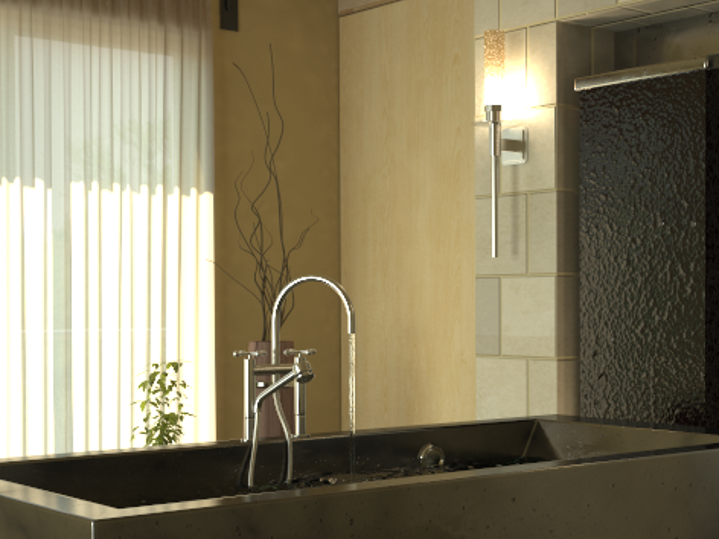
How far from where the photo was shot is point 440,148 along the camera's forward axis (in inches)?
235

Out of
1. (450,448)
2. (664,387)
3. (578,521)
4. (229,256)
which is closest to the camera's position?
(578,521)

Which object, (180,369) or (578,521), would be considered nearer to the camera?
(578,521)

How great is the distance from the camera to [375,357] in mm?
6353

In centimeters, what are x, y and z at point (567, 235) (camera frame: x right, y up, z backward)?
(76, 13, -493)

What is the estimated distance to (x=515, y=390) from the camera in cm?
507

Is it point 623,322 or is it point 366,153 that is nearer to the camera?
point 623,322

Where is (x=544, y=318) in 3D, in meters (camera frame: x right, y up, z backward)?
(0.68, -0.18, -4.94)

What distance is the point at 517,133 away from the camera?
16.6ft

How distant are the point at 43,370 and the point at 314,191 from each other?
1.56m

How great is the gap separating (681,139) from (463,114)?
5.12ft

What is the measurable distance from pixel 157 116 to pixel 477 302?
1724 millimetres

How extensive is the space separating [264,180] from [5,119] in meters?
1.22

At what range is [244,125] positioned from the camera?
631 cm

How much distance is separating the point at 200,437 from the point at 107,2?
1.91 m

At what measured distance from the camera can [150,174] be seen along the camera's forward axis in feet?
19.6

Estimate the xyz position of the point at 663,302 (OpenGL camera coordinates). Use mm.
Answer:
(1024, -109, -4485)

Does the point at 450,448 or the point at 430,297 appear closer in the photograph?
the point at 450,448

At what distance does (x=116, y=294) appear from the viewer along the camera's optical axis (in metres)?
5.90

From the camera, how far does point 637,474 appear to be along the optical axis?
3211 millimetres

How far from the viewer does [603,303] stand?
4713 millimetres

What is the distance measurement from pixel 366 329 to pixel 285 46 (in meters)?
1.37

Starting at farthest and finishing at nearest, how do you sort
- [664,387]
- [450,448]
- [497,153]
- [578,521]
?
[497,153], [664,387], [450,448], [578,521]
